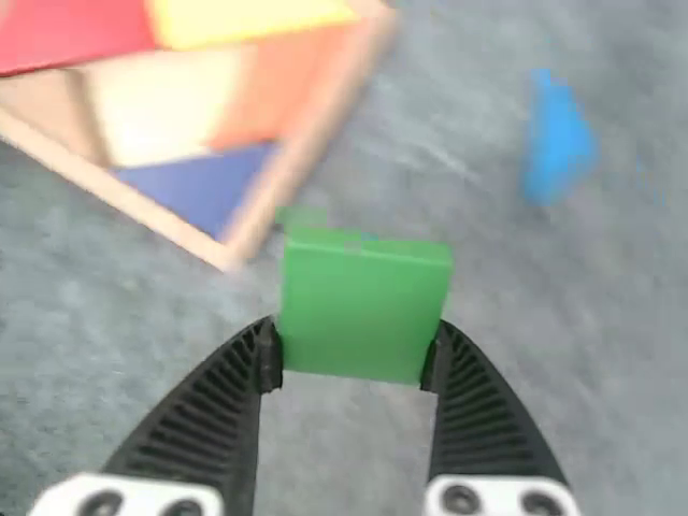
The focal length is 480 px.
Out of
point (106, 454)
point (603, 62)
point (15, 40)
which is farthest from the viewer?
point (106, 454)

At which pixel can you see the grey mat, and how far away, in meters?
(129, 355), 0.217 meters

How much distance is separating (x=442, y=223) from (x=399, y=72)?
0.07 meters

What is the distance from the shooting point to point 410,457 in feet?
0.80

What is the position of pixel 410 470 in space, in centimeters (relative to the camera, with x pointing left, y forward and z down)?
(-2.8, 24.5, 10.7)

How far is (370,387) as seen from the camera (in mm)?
231

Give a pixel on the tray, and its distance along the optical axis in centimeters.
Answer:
(283, 183), 19.4 centimeters

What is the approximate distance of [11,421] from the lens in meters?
0.22

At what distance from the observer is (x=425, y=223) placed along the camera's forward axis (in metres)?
0.21

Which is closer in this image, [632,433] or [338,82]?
[338,82]

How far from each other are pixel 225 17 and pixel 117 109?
2.17 inches

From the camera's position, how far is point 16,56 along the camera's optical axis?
17.2 cm

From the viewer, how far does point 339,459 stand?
240mm

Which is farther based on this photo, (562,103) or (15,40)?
(562,103)

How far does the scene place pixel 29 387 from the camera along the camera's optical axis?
217mm

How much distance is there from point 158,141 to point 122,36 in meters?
0.04

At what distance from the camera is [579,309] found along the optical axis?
22.9 centimetres

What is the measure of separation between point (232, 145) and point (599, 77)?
154mm

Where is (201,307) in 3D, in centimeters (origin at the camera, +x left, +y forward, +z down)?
(6.7, 21.4, 2.2)
